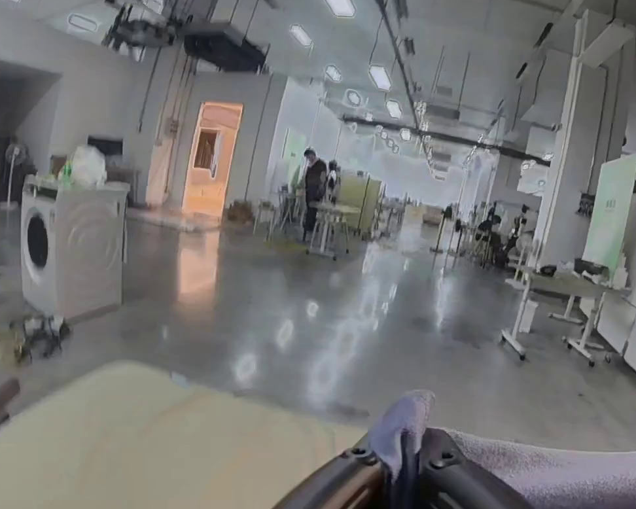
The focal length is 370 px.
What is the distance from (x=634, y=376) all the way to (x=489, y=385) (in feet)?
5.371

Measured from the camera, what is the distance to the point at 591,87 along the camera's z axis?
14.539 feet

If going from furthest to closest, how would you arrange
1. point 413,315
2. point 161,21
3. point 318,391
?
1. point 161,21
2. point 413,315
3. point 318,391

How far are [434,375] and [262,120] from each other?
5857mm

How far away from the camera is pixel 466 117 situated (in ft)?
22.162

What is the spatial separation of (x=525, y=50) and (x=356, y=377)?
22.987ft

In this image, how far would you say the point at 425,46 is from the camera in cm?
657.0

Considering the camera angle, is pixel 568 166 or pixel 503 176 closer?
pixel 568 166

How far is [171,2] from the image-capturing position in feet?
18.515

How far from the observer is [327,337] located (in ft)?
8.729

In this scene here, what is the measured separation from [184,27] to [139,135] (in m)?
2.157

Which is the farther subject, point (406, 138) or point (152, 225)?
point (406, 138)

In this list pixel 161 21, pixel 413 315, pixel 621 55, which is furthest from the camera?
pixel 161 21

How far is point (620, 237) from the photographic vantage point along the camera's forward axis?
2793mm

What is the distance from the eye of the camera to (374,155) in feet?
22.891

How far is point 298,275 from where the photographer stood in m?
4.288

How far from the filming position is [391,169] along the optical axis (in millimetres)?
6884

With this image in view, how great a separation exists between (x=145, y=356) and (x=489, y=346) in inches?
101.55

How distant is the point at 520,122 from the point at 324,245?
4569 mm

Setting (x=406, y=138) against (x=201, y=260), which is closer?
(x=201, y=260)

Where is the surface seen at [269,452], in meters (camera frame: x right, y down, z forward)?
(-0.129, 0.431, 0.757)

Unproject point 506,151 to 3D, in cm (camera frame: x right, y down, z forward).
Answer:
(343.8, -201.0, 619.3)

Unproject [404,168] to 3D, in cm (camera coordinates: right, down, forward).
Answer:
(158.3, -165.1, 682.3)
